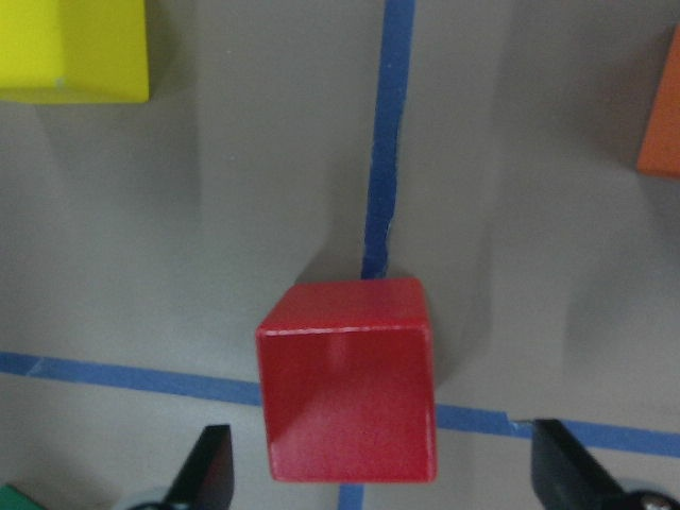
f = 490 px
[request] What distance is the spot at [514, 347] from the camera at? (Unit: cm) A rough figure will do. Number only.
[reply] 18
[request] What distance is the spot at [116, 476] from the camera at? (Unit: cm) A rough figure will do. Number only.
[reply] 21
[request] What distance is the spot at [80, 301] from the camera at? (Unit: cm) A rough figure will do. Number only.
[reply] 20
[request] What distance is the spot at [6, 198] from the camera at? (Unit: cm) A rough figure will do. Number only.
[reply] 19
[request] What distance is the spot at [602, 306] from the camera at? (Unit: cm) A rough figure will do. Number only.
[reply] 17
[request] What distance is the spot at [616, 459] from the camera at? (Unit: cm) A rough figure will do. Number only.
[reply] 18
